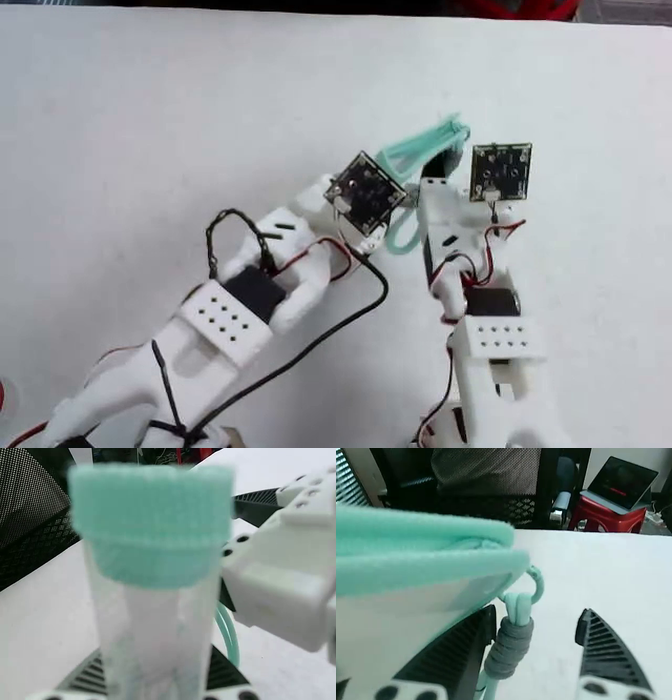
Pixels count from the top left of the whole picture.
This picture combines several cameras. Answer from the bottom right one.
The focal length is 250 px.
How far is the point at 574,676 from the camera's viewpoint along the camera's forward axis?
23.6 centimetres

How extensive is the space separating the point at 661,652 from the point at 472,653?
24.0cm

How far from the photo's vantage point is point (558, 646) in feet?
0.85

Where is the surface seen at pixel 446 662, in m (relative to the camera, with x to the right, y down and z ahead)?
(-0.022, 0.033, 0.093)

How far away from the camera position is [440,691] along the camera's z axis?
0.08 meters

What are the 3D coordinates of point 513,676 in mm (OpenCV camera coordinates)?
(9, 98, 234)

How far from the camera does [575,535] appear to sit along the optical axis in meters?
0.40

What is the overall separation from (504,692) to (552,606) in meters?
0.11

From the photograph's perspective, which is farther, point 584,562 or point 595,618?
point 584,562

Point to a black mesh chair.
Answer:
[476, 471]

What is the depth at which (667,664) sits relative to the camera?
0.808 feet

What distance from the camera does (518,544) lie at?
375 millimetres

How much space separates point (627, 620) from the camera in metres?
0.28

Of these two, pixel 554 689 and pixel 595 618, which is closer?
pixel 595 618

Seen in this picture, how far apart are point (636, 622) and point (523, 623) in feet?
0.69

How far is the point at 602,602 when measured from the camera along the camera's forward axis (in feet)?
0.99

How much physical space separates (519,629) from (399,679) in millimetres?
64

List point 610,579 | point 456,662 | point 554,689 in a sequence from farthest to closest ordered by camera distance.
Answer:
point 610,579 > point 554,689 > point 456,662
